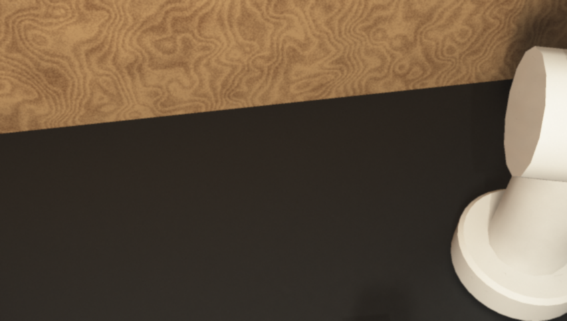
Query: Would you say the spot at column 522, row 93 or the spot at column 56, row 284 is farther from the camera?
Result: spot at column 56, row 284
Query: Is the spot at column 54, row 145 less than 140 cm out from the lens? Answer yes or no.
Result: Yes.
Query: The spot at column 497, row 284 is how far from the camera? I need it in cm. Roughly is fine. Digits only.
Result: 53
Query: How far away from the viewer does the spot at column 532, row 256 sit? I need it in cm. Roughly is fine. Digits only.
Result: 52
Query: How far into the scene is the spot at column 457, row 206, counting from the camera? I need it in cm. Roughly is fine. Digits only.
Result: 63
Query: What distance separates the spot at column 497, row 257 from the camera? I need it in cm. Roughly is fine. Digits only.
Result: 55
